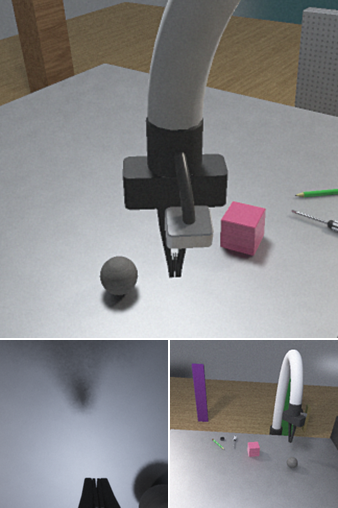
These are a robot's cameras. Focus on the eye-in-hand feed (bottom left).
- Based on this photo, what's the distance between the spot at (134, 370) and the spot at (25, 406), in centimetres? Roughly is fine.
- 12cm
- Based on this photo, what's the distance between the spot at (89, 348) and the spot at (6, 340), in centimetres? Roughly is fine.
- 8cm
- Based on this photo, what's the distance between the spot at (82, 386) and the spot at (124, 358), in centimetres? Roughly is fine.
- 5cm
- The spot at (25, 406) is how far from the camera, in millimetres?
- 214mm
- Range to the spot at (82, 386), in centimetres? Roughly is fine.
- 21cm
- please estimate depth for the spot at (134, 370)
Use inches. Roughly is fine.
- 8in
